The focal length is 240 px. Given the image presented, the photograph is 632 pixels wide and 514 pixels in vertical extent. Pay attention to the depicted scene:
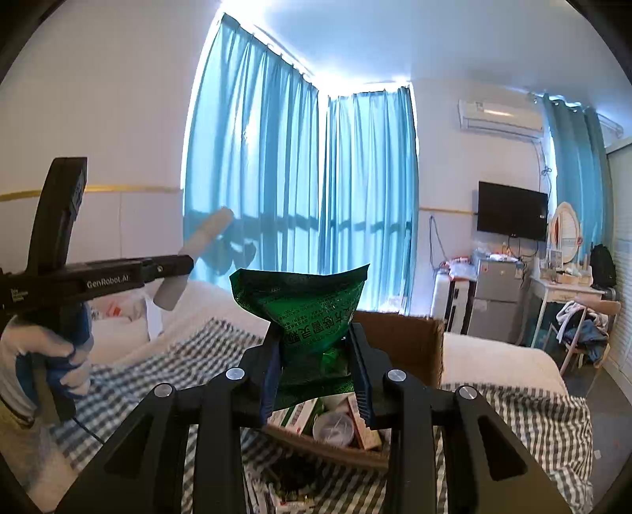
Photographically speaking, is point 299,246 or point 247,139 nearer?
point 247,139

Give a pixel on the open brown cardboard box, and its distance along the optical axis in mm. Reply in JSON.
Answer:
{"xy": [411, 340], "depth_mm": 378}

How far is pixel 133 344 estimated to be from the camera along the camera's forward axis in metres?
0.416

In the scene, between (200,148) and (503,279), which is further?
(503,279)

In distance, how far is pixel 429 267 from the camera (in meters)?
2.000

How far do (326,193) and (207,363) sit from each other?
208.9 centimetres

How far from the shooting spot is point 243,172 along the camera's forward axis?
132.6cm

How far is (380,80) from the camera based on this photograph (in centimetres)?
186.3

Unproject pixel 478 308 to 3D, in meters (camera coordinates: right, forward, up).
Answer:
(1.194, 1.487, -0.320)

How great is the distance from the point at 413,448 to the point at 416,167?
7.428 ft

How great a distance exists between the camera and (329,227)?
2410 mm

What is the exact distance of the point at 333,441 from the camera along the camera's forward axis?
0.270 meters

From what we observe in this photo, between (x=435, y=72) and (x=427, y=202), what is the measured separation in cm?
129.8

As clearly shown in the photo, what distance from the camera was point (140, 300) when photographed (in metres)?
0.639

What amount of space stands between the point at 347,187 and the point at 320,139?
56.2 centimetres

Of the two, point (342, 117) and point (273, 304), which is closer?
point (273, 304)

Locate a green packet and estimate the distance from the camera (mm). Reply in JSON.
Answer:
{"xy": [304, 308], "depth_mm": 102}

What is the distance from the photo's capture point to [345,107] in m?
2.174

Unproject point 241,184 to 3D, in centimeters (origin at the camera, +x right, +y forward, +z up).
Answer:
(-43.6, 133.2, 47.2)
